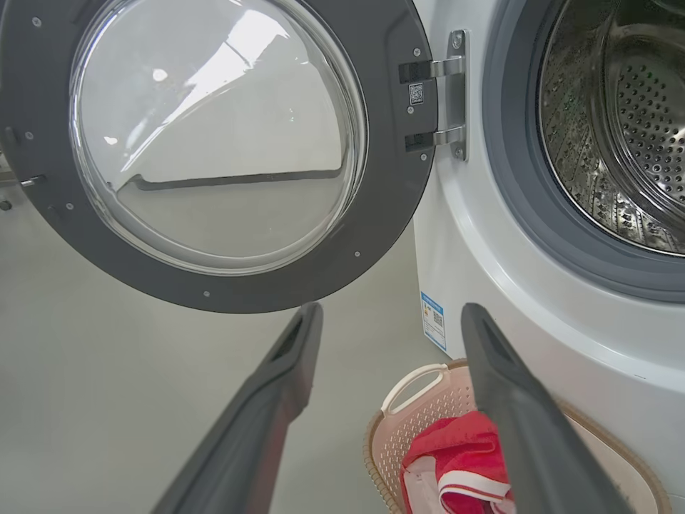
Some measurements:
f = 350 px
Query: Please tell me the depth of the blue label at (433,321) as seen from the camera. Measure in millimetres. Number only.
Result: 599
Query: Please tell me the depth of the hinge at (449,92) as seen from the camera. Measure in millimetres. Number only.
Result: 366
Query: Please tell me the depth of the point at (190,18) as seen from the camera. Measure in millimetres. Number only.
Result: 300
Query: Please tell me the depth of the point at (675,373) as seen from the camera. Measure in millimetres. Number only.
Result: 258
